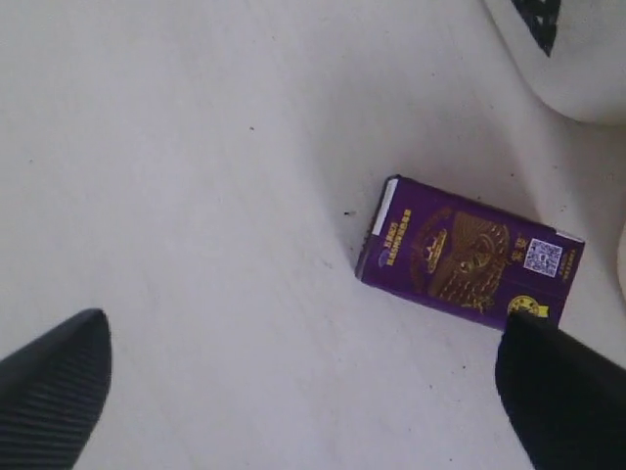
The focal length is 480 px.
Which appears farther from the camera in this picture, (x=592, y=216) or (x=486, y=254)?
(x=592, y=216)

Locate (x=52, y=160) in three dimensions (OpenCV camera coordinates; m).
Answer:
(-0.124, -0.026, 0.233)

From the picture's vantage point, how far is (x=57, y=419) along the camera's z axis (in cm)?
9.7

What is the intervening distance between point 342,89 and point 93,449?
0.21 meters

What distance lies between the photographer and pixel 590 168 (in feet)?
0.78

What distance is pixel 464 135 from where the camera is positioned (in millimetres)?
237

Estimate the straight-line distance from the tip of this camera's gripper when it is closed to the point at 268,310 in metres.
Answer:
0.12

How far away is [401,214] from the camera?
206mm

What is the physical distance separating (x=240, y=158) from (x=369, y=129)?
0.212ft

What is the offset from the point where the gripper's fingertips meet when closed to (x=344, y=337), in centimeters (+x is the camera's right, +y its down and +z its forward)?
(1.7, 2.8, 11.6)

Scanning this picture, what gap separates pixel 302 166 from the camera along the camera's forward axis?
23.6cm

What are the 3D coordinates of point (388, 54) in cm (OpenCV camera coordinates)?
(3.8, -7.8, 23.6)

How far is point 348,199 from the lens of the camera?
0.24 meters

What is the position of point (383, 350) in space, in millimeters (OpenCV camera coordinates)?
(36, 66, 237)

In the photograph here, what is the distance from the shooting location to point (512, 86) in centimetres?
23.7

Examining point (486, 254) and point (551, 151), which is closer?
point (486, 254)

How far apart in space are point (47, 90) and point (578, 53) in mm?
232

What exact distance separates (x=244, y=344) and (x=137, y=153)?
0.11 metres

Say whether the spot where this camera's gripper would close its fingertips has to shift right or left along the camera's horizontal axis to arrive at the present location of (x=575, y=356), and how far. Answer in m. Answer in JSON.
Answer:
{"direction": "right", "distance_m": 0.051}

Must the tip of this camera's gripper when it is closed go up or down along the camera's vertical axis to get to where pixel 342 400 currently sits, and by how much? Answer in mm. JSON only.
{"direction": "down", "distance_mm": 59}

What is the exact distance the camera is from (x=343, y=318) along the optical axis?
9.30 inches

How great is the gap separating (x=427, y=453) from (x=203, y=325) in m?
0.13

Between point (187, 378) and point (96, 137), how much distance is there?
0.12 meters

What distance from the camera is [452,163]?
23.7 cm
